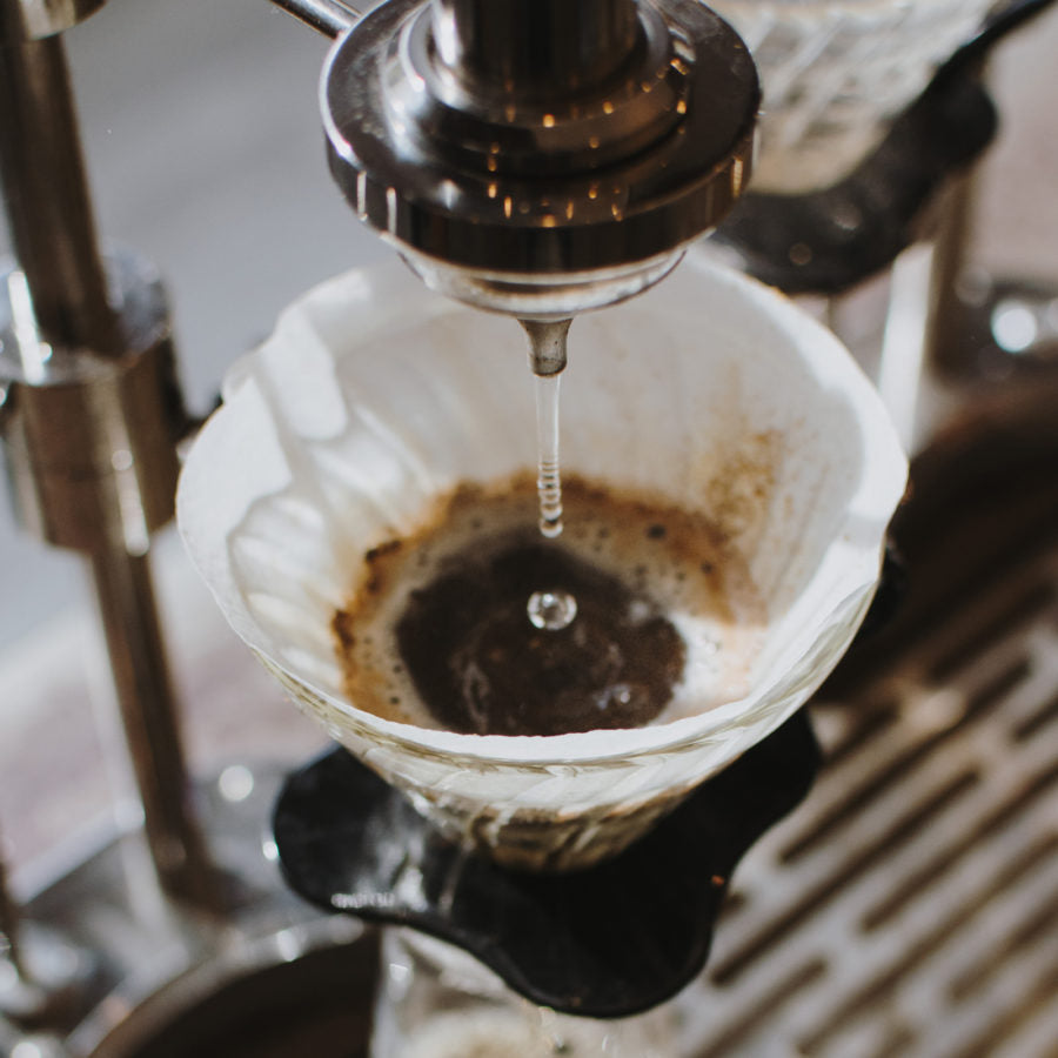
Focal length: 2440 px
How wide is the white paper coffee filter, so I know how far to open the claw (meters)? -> 0.115
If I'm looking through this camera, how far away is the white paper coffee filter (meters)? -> 0.426
